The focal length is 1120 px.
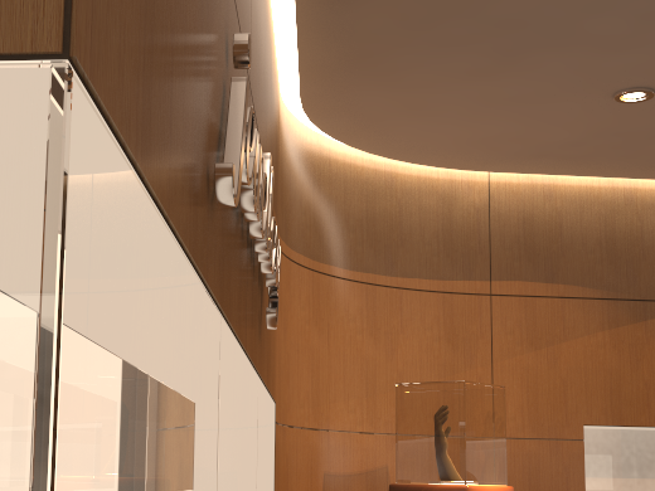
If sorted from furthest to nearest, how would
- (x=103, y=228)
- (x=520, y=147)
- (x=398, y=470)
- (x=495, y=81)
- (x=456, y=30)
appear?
(x=520, y=147), (x=398, y=470), (x=495, y=81), (x=456, y=30), (x=103, y=228)

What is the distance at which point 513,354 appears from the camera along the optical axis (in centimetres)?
661

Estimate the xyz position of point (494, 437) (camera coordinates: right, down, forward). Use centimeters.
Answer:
(82, 96, 562)

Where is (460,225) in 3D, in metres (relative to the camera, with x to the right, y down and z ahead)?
(0.77, -0.11, 6.70)

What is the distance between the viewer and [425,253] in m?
6.57

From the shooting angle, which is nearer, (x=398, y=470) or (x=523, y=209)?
(x=398, y=470)

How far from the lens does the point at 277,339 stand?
5218mm

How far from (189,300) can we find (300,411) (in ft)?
13.0

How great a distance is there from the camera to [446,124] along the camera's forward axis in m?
5.81

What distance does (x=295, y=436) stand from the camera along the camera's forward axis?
5.53 metres

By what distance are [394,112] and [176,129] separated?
414cm

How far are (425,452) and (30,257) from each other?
482 cm

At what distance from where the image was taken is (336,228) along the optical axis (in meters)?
6.16

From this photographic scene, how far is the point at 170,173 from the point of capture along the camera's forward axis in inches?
58.4

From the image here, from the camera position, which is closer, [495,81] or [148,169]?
[148,169]

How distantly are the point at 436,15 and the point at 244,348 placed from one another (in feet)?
6.61

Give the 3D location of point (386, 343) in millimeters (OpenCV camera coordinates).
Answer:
(325, 549, 6316)

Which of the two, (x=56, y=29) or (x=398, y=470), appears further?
(x=398, y=470)

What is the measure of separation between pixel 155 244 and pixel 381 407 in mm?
4948

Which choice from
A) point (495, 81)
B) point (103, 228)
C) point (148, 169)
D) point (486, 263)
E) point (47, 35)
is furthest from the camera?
point (486, 263)

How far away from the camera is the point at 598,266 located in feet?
22.4

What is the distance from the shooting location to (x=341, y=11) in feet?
14.5

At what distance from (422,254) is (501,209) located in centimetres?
59
